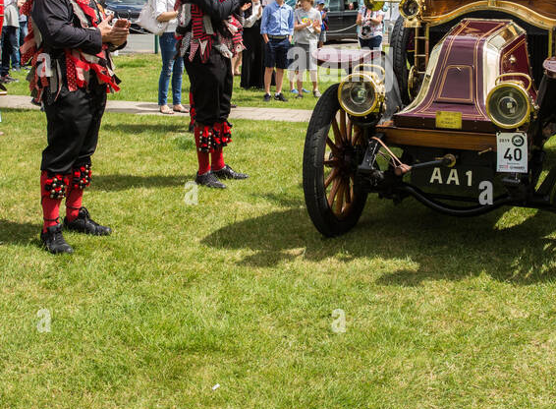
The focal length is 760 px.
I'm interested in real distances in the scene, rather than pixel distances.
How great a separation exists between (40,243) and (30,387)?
198 cm

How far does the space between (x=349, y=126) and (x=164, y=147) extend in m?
3.42

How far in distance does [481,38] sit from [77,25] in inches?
106

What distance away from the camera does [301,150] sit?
8036 mm

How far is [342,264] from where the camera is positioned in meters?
4.94

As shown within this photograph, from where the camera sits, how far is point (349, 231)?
5575 mm

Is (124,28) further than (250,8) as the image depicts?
No

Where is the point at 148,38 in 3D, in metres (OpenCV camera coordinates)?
(-4.24, -5.46, 25.09)

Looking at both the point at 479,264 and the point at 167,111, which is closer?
the point at 479,264

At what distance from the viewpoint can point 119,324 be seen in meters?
4.14

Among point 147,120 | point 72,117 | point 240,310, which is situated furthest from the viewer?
point 147,120

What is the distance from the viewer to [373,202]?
6.47 meters

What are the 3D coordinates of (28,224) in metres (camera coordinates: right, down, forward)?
(-1.82, 0.13, 5.87)

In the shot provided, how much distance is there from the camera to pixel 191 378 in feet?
11.8

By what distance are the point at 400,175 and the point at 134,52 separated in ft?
55.6

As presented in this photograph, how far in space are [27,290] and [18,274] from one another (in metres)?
0.27

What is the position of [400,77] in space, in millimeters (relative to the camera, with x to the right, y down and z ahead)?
(927, -964, 5681)

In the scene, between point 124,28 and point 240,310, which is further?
point 124,28

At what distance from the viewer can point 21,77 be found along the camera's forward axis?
46.8 ft

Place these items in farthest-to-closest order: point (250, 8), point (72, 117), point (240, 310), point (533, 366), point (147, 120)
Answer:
point (147, 120) → point (250, 8) → point (72, 117) → point (240, 310) → point (533, 366)

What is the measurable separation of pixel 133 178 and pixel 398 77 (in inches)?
109

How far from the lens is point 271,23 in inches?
478

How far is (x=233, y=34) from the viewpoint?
6521 millimetres
